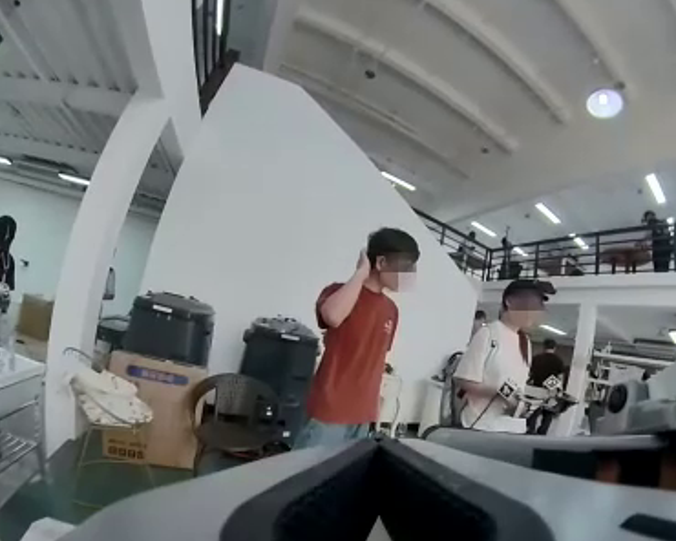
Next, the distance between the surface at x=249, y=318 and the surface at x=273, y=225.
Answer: Around 0.90 meters
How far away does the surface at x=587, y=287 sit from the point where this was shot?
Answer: Around 3.30 meters
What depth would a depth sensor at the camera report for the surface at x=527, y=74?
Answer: Around 3.87 meters
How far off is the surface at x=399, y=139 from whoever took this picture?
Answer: Around 6.61 meters
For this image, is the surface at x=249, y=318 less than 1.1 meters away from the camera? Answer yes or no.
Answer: No
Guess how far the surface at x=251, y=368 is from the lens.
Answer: Around 1.82 meters
